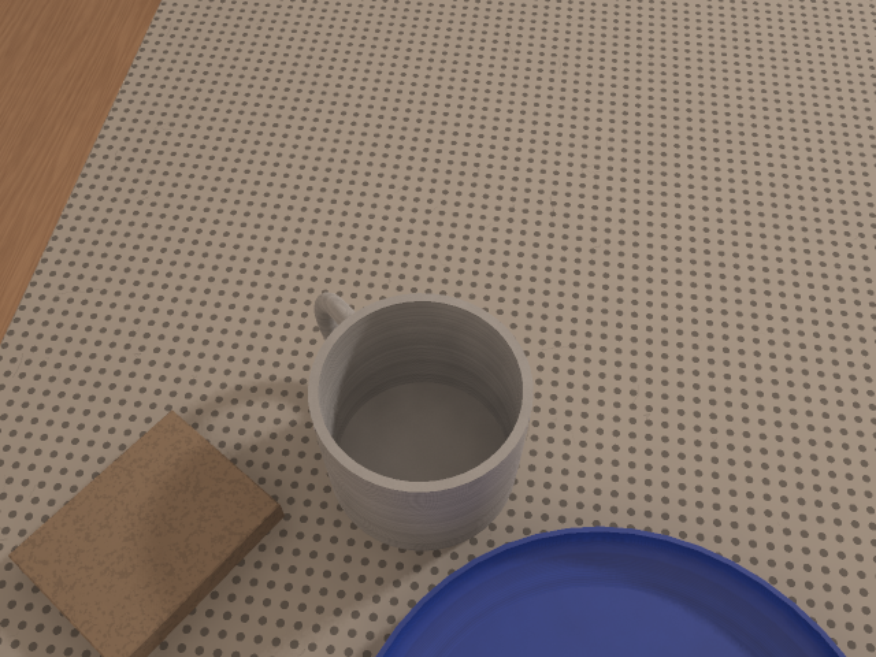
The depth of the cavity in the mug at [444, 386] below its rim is 7.4 centimeters.
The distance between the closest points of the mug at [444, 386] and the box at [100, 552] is 2.5 centimeters.
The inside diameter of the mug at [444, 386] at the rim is 8.7 centimeters.
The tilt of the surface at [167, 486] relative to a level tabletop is 0 degrees.
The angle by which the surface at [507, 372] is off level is 90 degrees.
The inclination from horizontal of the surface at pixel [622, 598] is 0 degrees.
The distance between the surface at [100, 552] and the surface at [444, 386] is 18.1 centimeters.
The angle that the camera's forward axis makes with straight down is 32 degrees.
